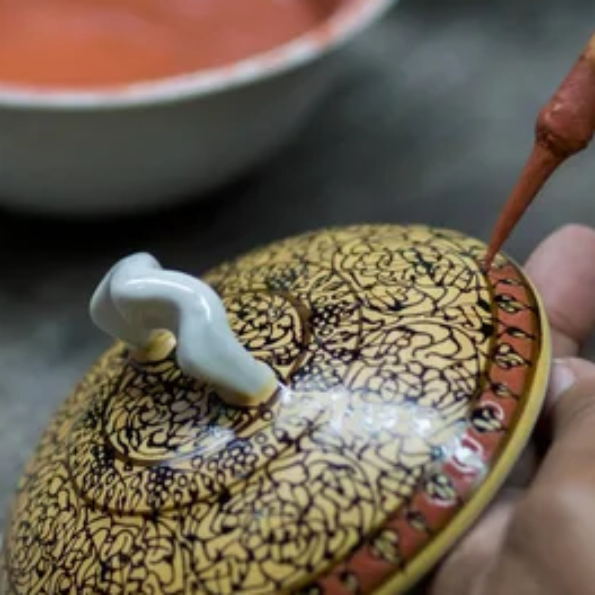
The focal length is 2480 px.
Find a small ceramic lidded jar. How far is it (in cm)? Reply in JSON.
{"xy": [269, 456], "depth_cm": 40.7}
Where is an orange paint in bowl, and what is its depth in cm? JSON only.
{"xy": [95, 3], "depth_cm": 59.2}
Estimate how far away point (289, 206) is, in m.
0.57
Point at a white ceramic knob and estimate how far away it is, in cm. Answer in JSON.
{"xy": [185, 321], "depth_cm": 41.0}
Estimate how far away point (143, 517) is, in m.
0.41
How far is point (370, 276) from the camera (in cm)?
43.2
